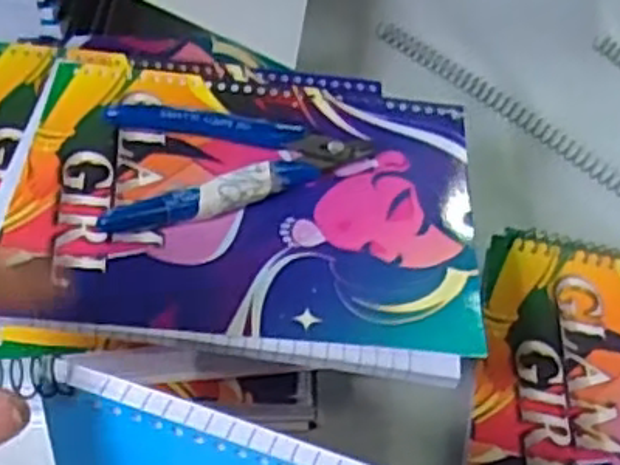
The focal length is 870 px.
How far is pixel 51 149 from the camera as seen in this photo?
389 mm

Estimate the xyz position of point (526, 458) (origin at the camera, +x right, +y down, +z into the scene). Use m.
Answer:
(0.091, 0.095, 0.366)

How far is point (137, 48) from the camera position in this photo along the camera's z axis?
1.540ft

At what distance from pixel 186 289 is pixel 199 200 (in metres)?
0.04

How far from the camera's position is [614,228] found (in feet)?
1.61

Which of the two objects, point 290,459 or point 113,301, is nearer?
point 290,459

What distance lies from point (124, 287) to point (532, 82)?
0.32m

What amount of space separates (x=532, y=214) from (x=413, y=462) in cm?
17.3

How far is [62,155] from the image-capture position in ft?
1.27

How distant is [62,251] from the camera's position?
0.35m

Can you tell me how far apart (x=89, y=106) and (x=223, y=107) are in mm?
62

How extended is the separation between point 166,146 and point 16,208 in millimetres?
71

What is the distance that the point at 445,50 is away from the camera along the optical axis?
57.2 cm

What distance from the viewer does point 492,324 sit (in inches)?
16.05

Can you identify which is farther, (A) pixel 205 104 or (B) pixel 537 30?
(B) pixel 537 30

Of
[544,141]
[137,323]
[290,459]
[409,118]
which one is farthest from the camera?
[544,141]

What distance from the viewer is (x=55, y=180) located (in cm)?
37.7

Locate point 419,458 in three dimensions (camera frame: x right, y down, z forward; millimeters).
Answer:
(51, 104, 402)

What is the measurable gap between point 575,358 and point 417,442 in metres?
0.08

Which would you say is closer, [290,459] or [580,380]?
[290,459]

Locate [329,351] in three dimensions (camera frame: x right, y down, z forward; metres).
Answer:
(0.007, 0.045, 0.333)

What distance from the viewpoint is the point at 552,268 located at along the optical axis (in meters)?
0.42

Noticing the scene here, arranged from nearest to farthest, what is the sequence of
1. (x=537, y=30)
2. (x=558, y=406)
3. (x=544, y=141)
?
1. (x=558, y=406)
2. (x=544, y=141)
3. (x=537, y=30)
